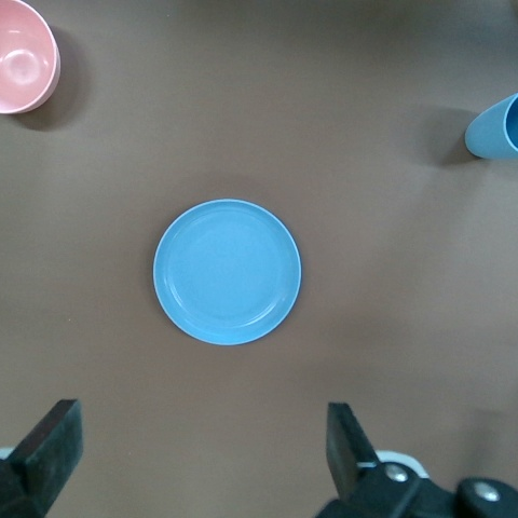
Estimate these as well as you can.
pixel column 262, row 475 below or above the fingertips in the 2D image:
below
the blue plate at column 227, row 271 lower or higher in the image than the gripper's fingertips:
higher
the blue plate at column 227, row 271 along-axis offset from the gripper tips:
42 centimetres
